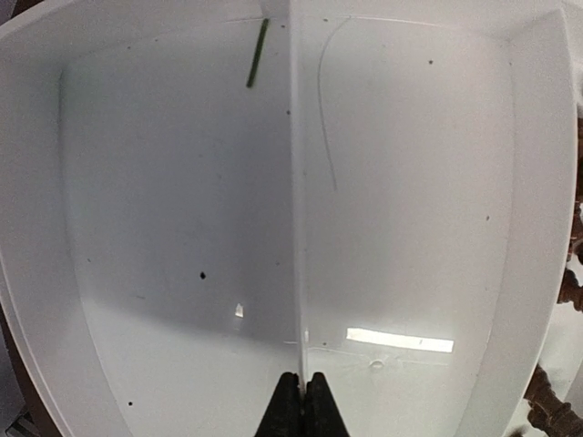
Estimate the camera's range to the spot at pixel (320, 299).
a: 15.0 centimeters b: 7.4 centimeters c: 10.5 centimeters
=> c
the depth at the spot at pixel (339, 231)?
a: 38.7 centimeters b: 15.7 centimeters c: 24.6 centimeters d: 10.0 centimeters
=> d
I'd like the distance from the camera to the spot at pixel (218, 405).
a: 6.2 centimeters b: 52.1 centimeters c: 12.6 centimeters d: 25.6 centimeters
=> c
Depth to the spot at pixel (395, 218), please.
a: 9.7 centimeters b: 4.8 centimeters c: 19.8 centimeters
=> a
